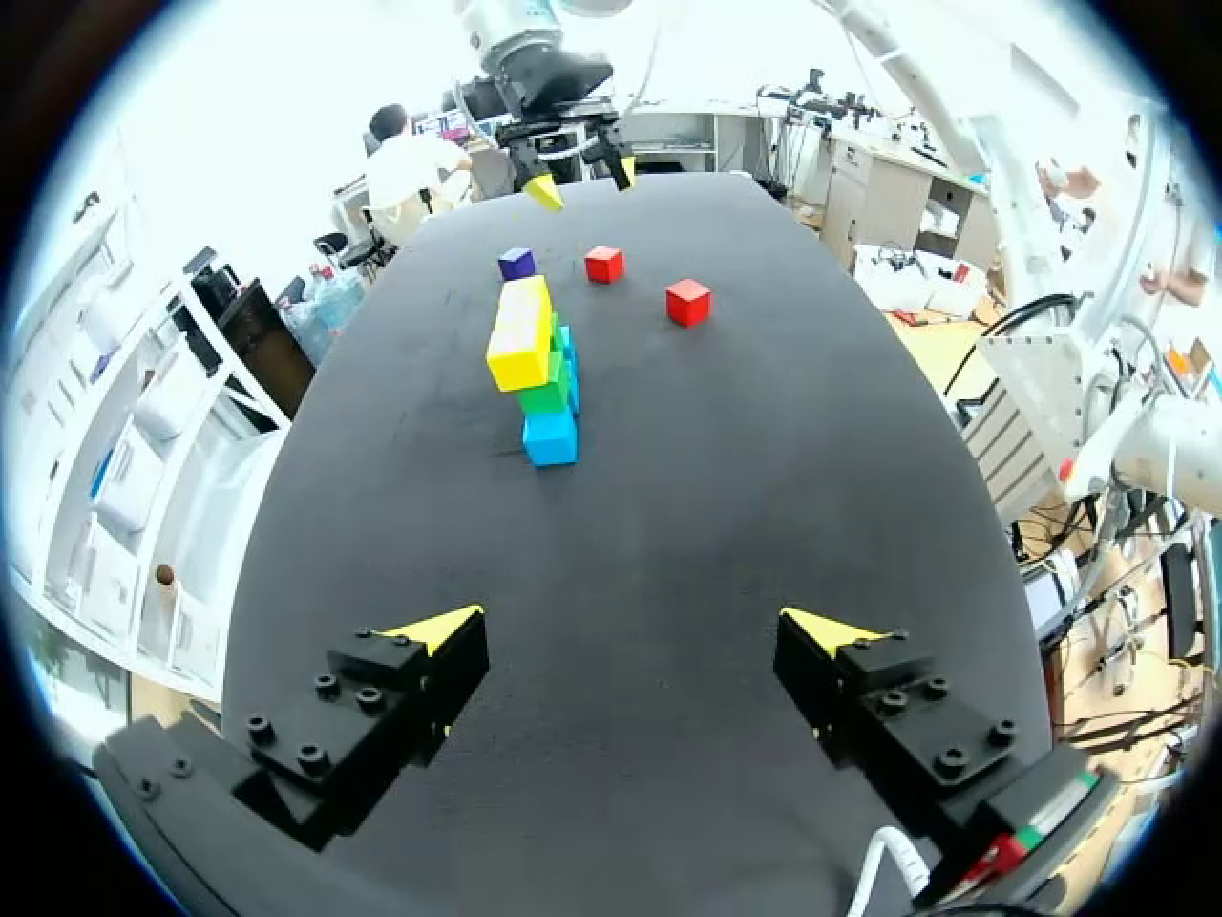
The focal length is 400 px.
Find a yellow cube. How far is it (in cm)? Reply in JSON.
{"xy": [520, 342], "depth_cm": 22.7}
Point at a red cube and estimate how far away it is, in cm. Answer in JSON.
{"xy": [690, 300], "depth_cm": 33.5}
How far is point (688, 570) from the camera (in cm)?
23.5
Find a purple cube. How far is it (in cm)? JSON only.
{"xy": [516, 262], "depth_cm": 41.4}
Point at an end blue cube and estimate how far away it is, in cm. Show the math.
Pixel: (548, 434)
Edge pixels: (523, 442), (576, 436)
Size in pixels = sqrt((576 - 523)^2 + (442 - 436)^2) = 53 px
Actual size: about 3.6 cm
Depth = focal length * actual size / size in pixels = 400 * 3.6 / 53 = 27.2 cm
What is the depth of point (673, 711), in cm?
18.9
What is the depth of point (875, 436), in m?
0.276
